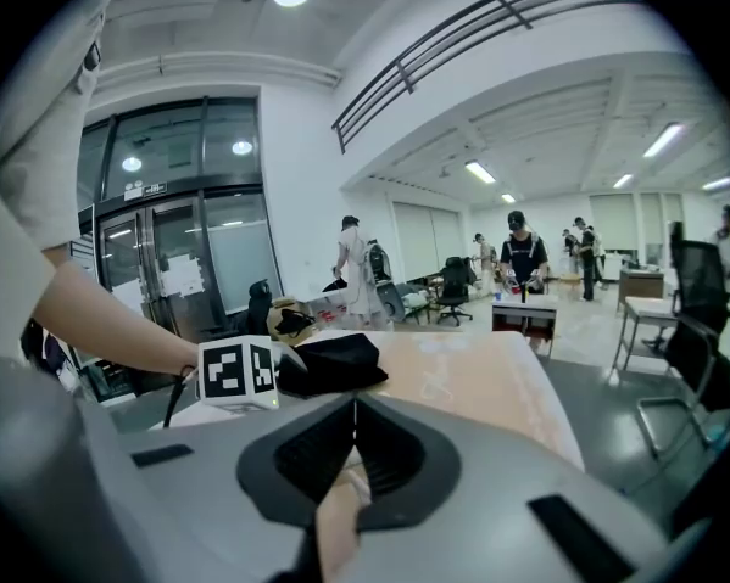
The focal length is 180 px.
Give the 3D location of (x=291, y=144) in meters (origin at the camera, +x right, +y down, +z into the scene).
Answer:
(-1.107, -2.315, 2.333)

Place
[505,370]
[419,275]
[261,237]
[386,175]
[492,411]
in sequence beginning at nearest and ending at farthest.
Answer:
[492,411] < [505,370] < [261,237] < [386,175] < [419,275]

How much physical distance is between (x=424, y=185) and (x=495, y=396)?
4578 millimetres

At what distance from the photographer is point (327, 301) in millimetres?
2359

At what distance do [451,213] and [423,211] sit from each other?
1.51 metres

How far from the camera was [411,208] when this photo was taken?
418.6cm

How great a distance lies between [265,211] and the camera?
8.155ft

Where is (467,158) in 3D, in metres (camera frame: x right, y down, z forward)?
(1.783, -2.320, 2.618)

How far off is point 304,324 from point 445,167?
10.703ft

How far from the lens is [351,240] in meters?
1.79

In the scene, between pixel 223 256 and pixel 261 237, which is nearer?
pixel 223 256

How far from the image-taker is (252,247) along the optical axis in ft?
7.85

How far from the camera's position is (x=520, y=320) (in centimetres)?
161.5

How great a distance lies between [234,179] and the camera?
2104 millimetres

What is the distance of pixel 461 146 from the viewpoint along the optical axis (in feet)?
7.39

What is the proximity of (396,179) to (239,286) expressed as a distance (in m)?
3.43

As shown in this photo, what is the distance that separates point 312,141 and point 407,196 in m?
2.27

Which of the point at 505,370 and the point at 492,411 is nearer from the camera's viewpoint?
the point at 492,411

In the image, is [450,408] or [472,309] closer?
[450,408]

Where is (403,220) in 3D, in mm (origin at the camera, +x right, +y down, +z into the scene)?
(883, -1599, 4004)

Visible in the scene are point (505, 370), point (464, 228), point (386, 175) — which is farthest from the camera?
point (464, 228)

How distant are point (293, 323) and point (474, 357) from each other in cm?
171.3

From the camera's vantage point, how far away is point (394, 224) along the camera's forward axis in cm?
354.7
